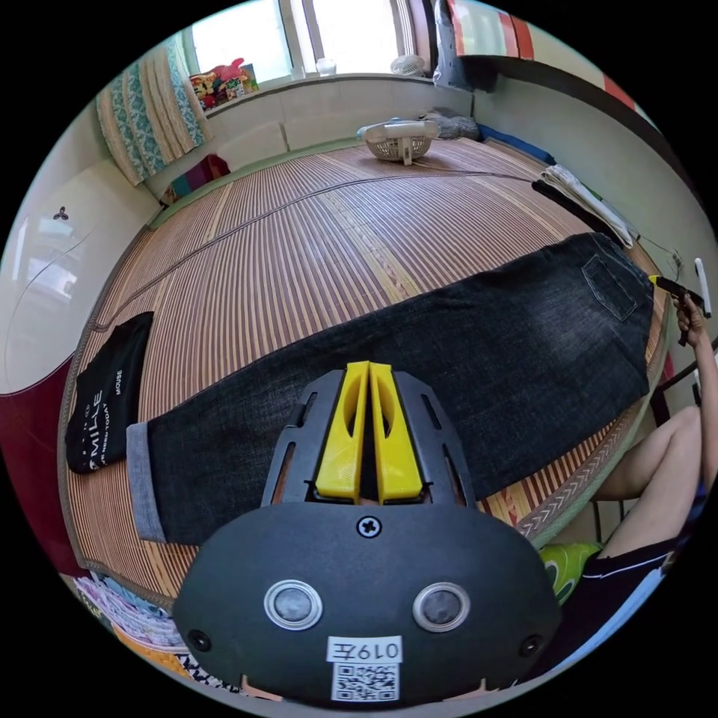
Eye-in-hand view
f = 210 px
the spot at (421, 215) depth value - 46.1 cm
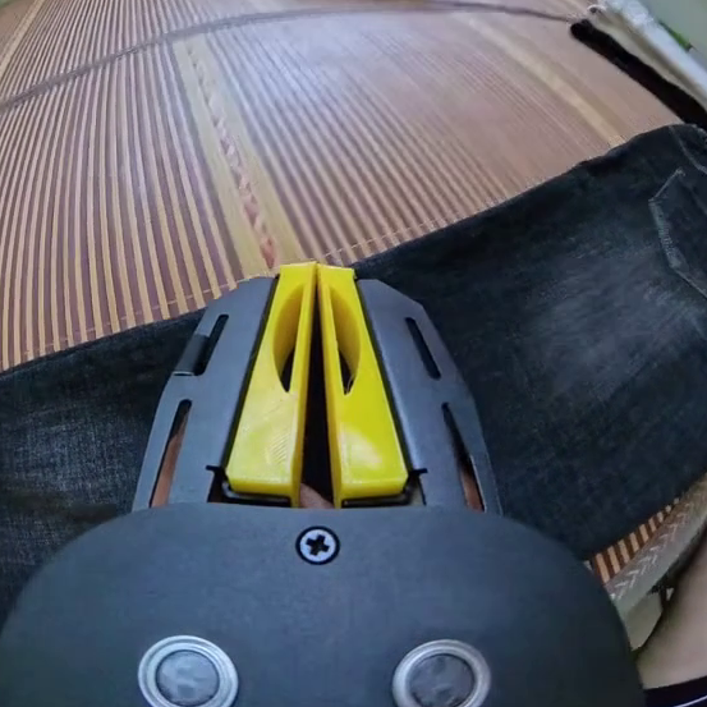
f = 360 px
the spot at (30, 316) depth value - 26.2 cm
